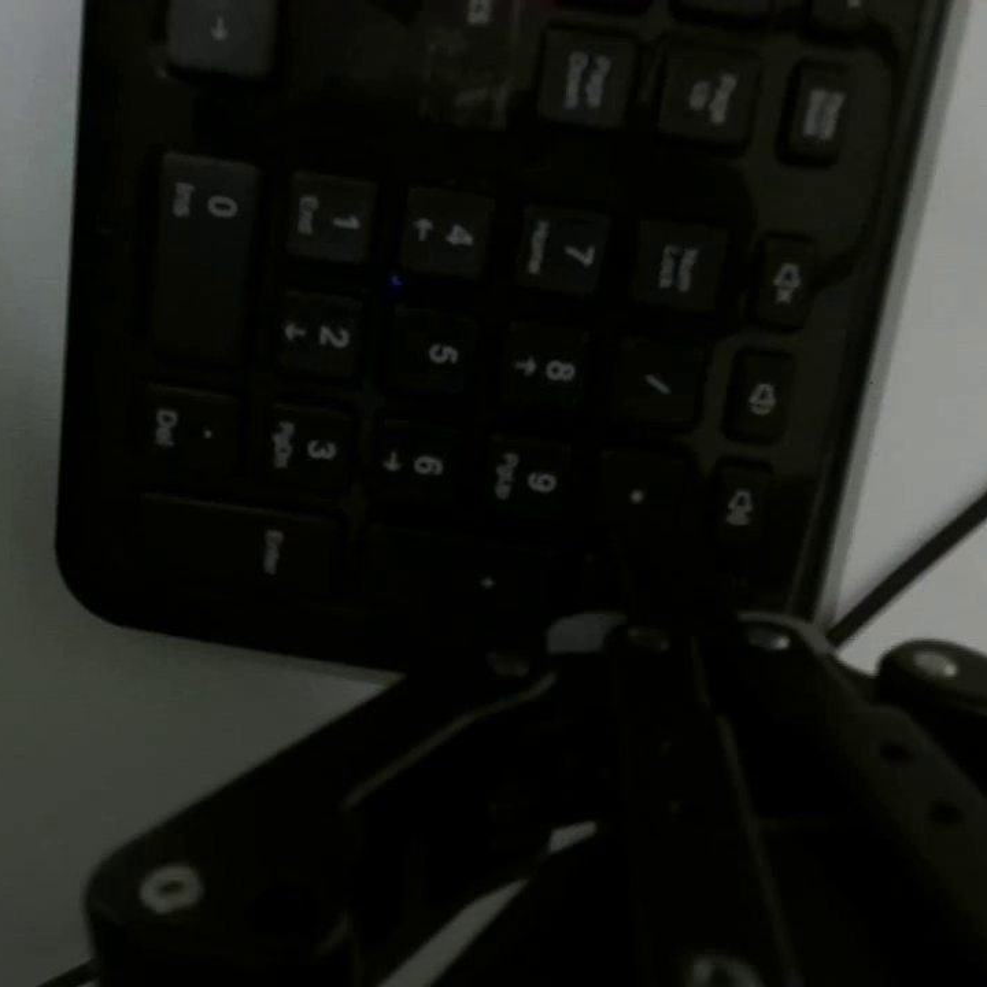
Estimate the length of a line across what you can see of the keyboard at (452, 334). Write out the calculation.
Physical span ~ 13.7 cm
Opposite edges: (69, 334), (878, 334)
Span in pixels = 878 - 69 = 809 px
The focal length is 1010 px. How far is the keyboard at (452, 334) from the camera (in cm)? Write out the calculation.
Distance from the camera = focal length * physical span / span in pixels = 1010 * 13.7 / 809 = 17.1 cm
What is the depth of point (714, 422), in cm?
17.0
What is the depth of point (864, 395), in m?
0.173
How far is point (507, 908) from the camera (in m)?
0.087
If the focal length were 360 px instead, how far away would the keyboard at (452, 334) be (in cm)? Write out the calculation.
Distance from the camera = focal length * physical span / span in pixels = 360 * 13.7 / 809 = 6.1 cm
